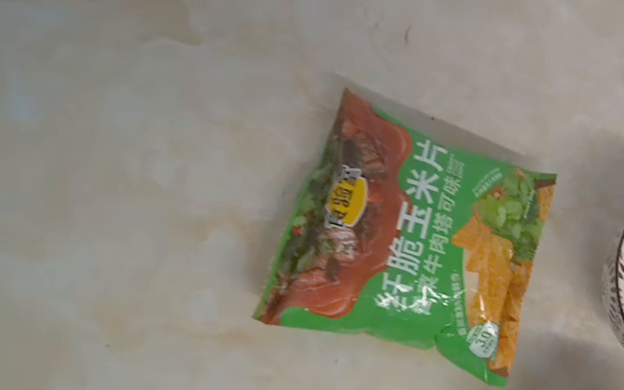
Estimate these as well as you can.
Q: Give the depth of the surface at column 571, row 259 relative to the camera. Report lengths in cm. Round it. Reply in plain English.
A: The surface at column 571, row 259 has a depth from the camera of 31 cm.
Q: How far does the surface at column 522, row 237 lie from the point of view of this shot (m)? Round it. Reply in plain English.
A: From the viewpoint of this photo, the surface at column 522, row 237 is 0.29 m away.
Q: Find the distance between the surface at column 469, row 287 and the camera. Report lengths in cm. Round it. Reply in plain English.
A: The z-distance from the camera to the surface at column 469, row 287 is 27 cm.
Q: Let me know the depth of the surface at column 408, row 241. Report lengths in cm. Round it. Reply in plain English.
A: Relative to the camera, the surface at column 408, row 241 sits at a depth of 27 cm.
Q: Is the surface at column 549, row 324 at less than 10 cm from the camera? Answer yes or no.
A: No
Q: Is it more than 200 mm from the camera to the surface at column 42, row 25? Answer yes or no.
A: Yes
